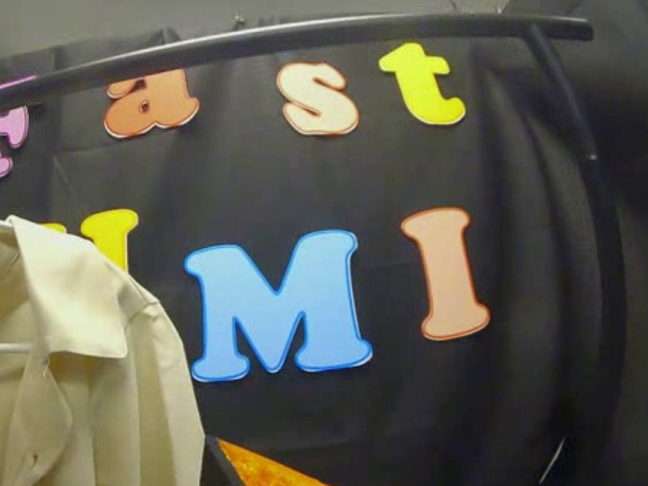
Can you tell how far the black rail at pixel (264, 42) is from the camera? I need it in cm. Looks like 24.9 cm.
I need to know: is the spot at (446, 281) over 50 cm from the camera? yes
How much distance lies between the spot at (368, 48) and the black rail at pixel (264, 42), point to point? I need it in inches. My estimate is 41.6 in.
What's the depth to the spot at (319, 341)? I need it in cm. Close to 89.7 cm.
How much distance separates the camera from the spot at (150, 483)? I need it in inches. Roughly 11.0 in.
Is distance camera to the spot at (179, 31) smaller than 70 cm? no
